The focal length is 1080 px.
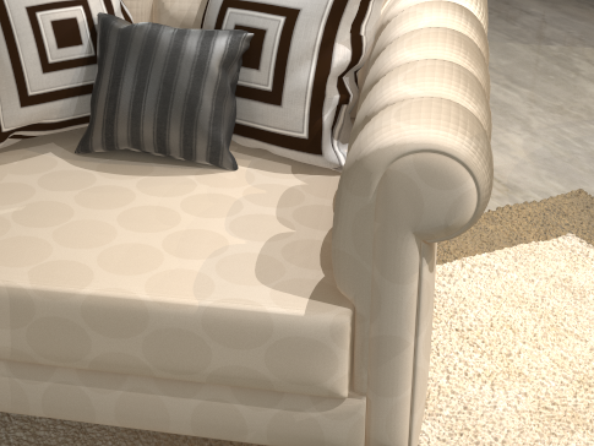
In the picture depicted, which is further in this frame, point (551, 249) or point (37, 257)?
point (551, 249)

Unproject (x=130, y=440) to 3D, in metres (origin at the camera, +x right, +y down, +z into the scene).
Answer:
(-0.22, 0.29, 1.46)

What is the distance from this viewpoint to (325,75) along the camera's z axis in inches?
54.8

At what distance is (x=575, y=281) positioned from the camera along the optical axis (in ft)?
6.07

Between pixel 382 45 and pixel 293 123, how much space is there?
0.49 feet

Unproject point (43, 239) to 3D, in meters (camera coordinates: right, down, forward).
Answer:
(-0.30, 0.02, 1.26)

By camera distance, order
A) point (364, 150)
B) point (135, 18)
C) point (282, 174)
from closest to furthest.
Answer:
point (364, 150), point (282, 174), point (135, 18)

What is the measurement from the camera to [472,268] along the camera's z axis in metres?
1.87

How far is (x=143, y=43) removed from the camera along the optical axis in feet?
4.56

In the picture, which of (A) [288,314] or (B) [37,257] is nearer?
(A) [288,314]

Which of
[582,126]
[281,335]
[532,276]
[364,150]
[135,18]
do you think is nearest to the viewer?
[364,150]

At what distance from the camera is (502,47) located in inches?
114

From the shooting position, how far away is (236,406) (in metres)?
1.22

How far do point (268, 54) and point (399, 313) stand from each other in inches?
16.9

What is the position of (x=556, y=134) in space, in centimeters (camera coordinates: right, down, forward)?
(56, -19, 240)

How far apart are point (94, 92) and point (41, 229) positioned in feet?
0.77

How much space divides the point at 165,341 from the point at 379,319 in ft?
0.76

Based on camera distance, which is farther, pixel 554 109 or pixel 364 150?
pixel 554 109

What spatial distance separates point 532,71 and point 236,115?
1.47 meters

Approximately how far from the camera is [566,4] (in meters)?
3.23

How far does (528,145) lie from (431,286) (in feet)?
4.20

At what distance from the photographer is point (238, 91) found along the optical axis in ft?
4.69

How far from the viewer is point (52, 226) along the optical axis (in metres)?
1.28
